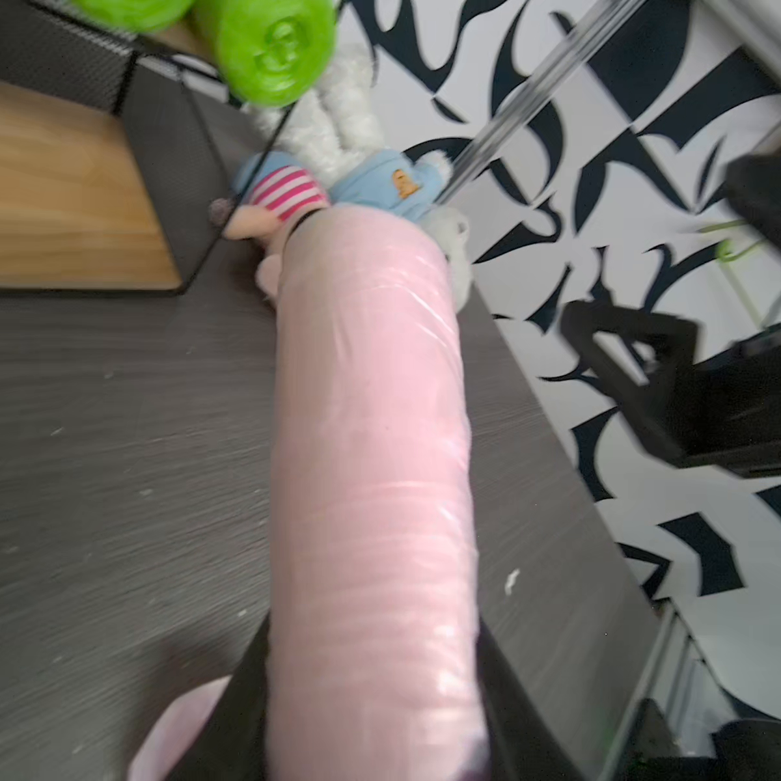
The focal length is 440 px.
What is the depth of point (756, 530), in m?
0.57
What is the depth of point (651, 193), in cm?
61.6
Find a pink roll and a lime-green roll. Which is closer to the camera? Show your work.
Pink roll: at (381, 343), depth ≈ 9.5 cm
Lime-green roll: at (272, 39), depth ≈ 16.7 cm
Comparison: 9.5 < 16.7
Closer to the camera: pink roll
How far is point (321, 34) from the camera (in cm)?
17.4
